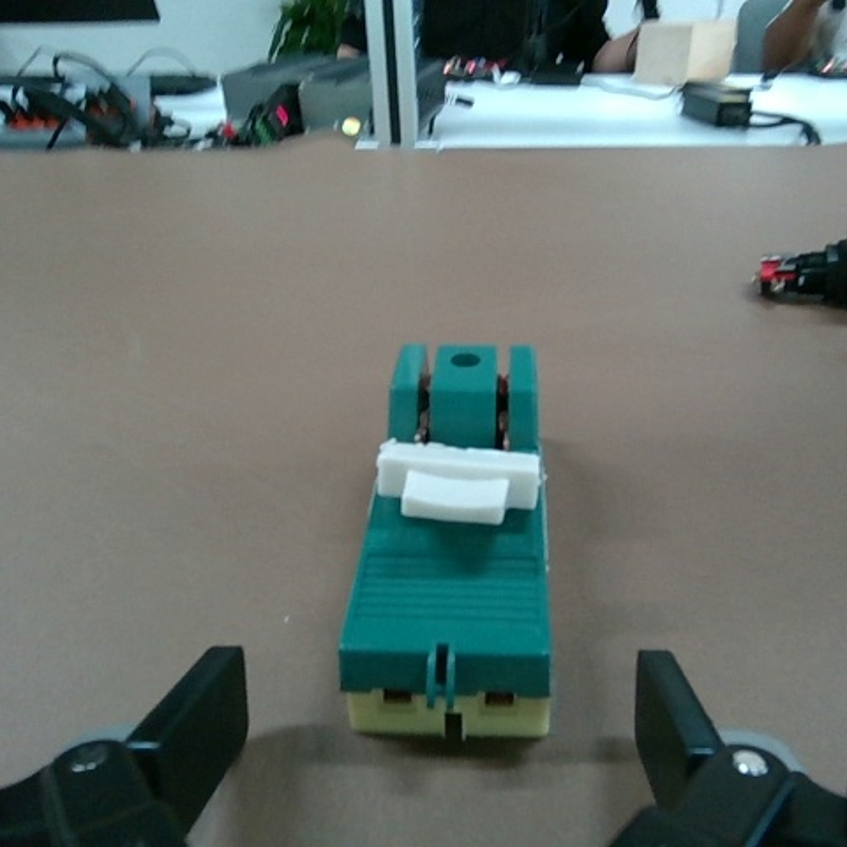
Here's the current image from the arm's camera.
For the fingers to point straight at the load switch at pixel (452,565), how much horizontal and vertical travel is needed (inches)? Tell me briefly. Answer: About 0.1in to the right and 1.3in up.
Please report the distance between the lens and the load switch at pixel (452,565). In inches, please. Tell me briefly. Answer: Depth: 6.1in.
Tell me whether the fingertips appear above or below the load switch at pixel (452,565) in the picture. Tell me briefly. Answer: The fingertips appear below the load switch at pixel (452,565) in the picture.
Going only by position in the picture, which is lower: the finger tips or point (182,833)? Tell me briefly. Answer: In the picture, point (182,833) appears lower than the finger tips.
